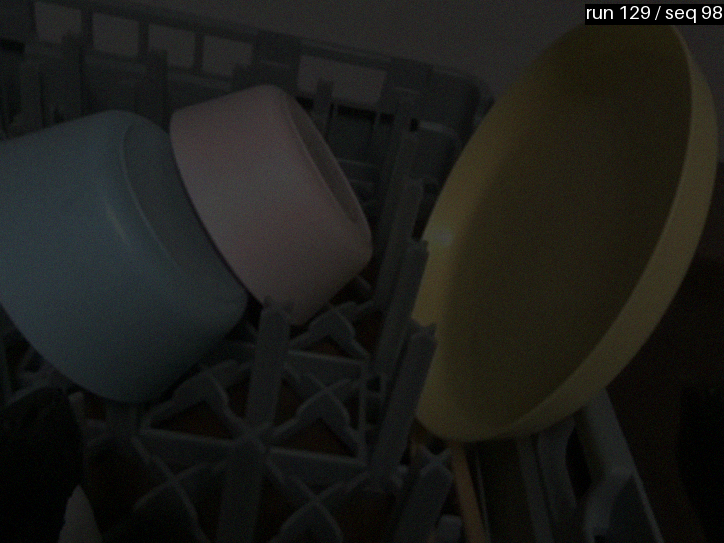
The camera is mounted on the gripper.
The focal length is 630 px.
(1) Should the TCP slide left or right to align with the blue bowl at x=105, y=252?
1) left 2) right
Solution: 1
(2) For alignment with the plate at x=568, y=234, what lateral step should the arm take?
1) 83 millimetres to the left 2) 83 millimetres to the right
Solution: 2
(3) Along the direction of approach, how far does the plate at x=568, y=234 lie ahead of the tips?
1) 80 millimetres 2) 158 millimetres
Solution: 2
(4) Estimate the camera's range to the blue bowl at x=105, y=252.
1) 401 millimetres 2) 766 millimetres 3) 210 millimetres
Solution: 3
